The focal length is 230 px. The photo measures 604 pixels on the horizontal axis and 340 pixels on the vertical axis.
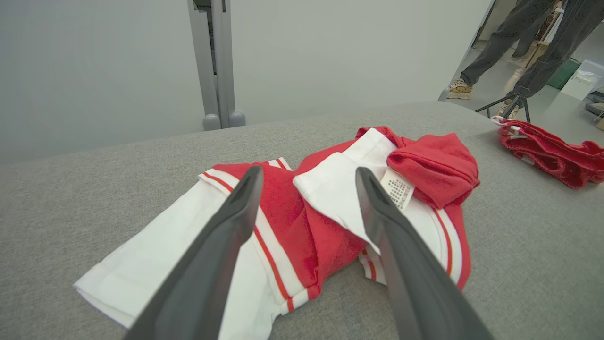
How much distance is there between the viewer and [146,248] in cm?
16.3

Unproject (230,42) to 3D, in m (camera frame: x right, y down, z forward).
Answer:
(-0.158, -0.264, 0.498)

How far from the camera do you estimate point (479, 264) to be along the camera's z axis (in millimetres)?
198

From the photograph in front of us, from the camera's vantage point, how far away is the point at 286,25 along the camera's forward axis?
0.53 m

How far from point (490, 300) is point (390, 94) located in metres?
0.80

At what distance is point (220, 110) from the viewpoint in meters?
0.59

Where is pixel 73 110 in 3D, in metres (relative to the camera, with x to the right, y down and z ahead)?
(-0.452, -0.104, 0.432)

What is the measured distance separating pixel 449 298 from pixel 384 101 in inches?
35.39

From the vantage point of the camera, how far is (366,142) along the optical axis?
0.23 m

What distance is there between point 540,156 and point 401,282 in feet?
1.47

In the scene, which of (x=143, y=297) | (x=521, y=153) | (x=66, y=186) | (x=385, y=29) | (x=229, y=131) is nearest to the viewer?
(x=143, y=297)

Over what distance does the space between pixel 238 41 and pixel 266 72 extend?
0.10 m

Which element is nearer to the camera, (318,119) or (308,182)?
(308,182)

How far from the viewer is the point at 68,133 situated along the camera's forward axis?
1.477 feet

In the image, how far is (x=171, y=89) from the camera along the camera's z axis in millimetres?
499

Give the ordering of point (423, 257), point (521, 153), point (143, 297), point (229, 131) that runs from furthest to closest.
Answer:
point (521, 153)
point (229, 131)
point (143, 297)
point (423, 257)

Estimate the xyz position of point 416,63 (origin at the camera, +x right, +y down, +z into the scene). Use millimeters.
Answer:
(411, -360, 821)

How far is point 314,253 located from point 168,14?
50.1cm

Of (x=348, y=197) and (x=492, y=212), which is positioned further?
(x=492, y=212)

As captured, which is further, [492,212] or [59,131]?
[59,131]

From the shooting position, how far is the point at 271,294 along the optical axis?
0.15 meters

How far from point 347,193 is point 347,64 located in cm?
60.7

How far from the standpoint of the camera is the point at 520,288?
18.7cm
